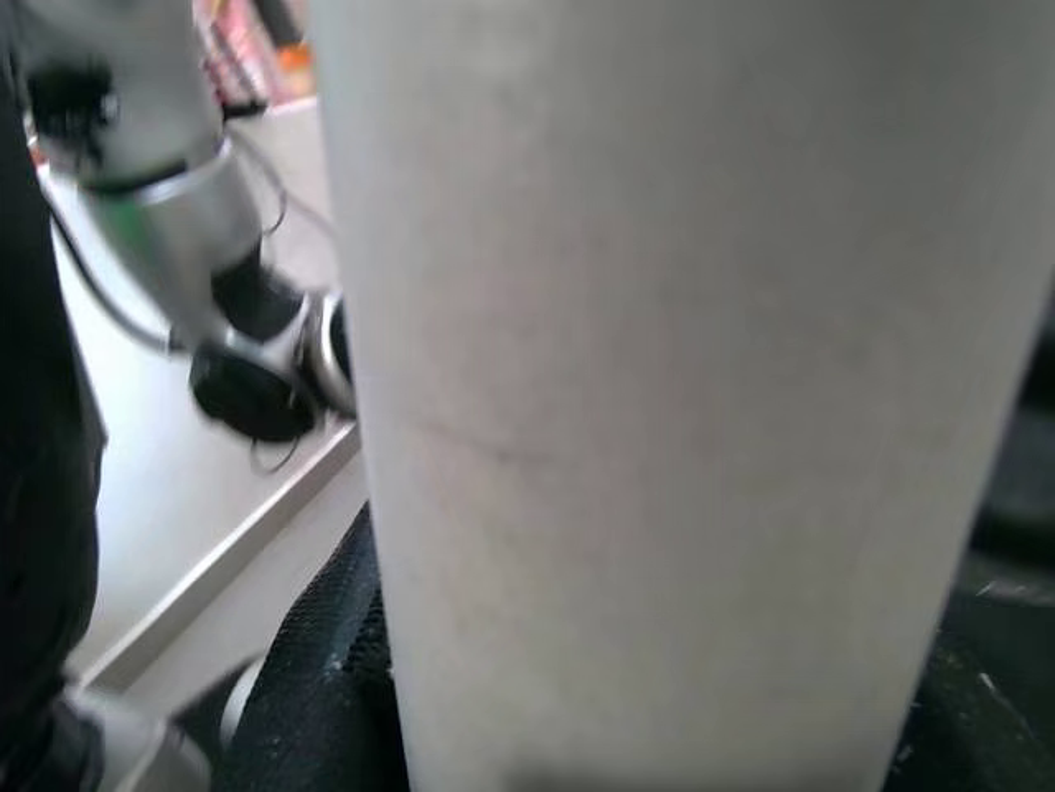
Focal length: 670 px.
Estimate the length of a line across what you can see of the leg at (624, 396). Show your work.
Physical size ≈ 5.1 cm
Edges: (358, 396), (1014, 396)
Size in pixels = 1014 − 358 = 656 px
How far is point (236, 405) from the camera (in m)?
0.355
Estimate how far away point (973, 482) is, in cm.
5.1
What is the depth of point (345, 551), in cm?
7.0
